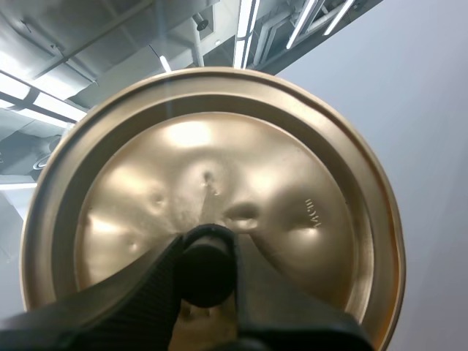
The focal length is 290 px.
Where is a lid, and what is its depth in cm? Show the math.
Position in the image: (235, 149)
Opposite edges: (40, 178), (398, 218)
Size in pixels = sqrt((398 - 40)**2 + (218 - 178)**2) = 360 px
True size ~ 16.7 cm
Distance = focal length * true size / size in pixels = 290 * 16.7 / 360 = 13.5 cm
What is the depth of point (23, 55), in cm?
222.9
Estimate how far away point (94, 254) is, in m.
0.140
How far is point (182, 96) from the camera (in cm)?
13.6
